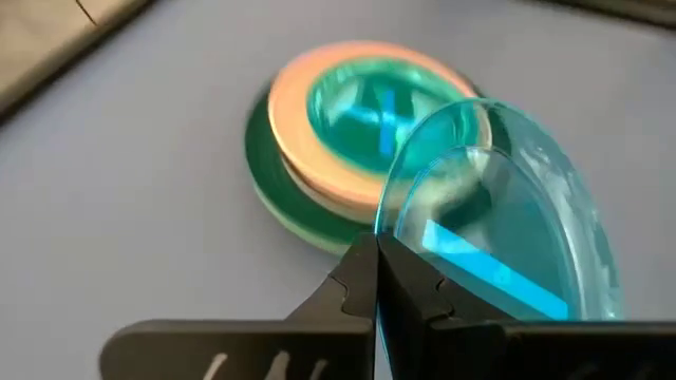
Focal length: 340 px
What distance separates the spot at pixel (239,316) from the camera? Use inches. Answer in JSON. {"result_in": 10.8}
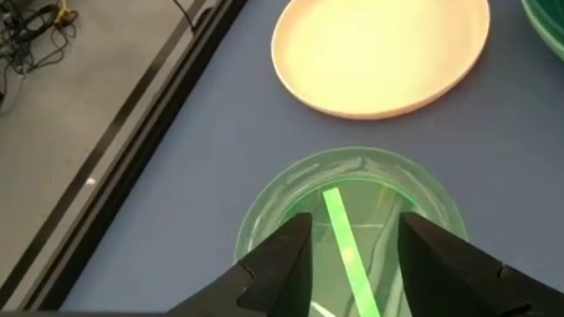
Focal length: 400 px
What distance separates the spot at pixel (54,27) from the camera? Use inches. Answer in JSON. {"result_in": 91.4}
